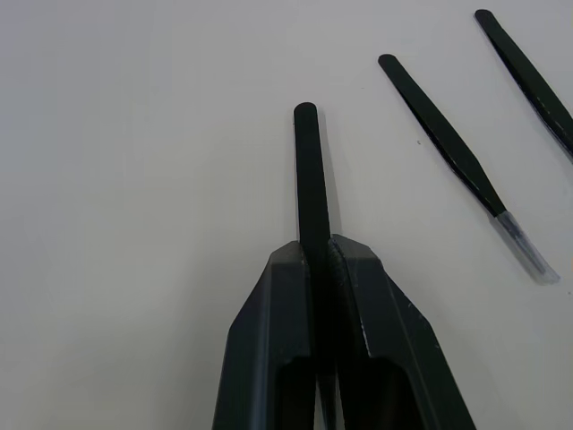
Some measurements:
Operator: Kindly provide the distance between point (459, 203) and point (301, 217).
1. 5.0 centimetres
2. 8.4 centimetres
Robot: 1
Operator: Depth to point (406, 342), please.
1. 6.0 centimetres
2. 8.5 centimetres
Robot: 1
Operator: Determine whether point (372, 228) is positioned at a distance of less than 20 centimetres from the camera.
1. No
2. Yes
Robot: 2
